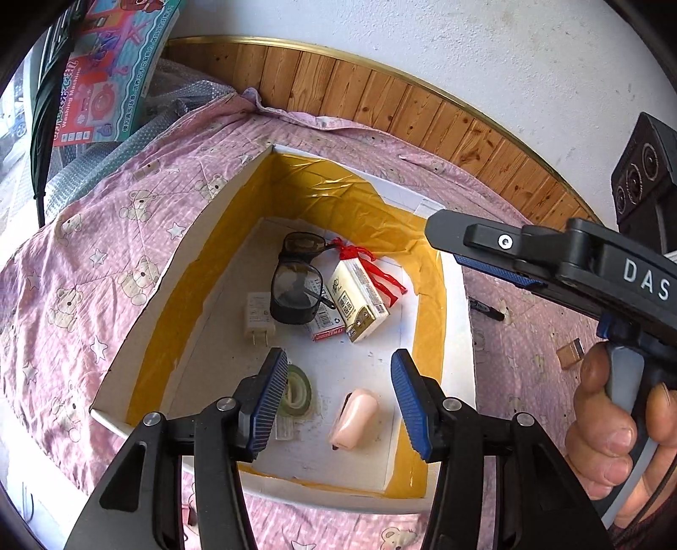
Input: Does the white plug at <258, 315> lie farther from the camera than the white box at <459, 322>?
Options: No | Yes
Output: Yes
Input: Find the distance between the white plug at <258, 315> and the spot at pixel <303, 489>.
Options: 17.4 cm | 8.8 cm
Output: 17.4 cm
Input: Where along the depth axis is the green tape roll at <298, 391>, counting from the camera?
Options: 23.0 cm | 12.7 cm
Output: 23.0 cm
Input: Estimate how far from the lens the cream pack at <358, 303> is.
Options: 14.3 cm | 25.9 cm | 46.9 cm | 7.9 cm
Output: 25.9 cm
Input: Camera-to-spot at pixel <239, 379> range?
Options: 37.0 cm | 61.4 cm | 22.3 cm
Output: 22.3 cm
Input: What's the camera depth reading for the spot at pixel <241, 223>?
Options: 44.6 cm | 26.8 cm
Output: 26.8 cm
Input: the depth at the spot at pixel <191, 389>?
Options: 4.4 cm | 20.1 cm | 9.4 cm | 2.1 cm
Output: 20.1 cm
